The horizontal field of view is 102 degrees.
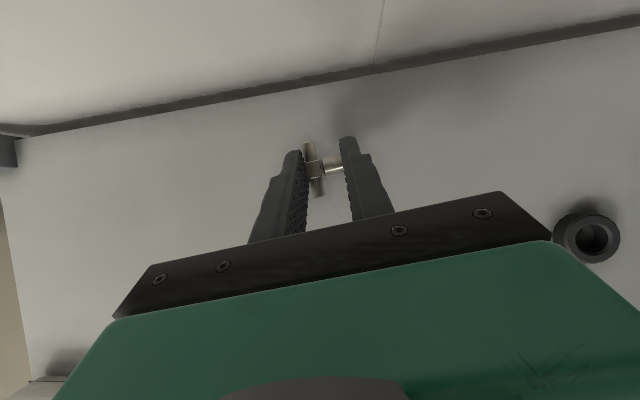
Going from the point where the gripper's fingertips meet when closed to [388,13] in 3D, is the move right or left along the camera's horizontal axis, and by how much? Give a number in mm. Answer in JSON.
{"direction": "right", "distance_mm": 39}

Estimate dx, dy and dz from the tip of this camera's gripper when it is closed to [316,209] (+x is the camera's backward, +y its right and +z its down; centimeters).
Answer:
(-3.8, -0.6, 3.7)

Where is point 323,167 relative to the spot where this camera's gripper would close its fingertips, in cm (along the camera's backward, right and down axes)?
(0.6, 0.0, 0.6)

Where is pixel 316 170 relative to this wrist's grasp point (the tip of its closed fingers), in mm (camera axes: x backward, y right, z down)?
(5, -5, 8)

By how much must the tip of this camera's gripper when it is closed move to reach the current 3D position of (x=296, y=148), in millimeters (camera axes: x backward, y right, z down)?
(-37, -22, -15)

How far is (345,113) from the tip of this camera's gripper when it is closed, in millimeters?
55

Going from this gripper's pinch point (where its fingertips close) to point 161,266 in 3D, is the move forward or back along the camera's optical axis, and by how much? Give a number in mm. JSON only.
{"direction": "back", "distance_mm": 100}

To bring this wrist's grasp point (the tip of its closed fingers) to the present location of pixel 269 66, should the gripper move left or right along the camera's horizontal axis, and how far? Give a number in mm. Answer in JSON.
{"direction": "left", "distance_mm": 42}

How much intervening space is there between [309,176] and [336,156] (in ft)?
0.075

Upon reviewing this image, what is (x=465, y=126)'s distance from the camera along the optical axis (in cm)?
20.3

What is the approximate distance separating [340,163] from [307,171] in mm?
23

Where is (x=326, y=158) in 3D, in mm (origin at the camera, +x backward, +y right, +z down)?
(-179, 4, -29)

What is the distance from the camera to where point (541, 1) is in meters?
0.166

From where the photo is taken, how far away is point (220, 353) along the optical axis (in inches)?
2.02

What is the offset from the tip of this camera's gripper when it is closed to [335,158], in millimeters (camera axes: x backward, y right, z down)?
(7, 8, 0)

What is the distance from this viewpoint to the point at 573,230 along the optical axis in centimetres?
18.4

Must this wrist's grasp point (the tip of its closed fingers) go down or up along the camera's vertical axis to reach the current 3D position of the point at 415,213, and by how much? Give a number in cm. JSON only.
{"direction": "down", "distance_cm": 3.2}

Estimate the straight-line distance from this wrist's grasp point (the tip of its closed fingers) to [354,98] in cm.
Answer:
6.6

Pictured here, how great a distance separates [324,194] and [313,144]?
0.036m

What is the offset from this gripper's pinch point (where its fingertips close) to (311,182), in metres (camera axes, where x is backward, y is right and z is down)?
(0.001, -0.009, 0.016)
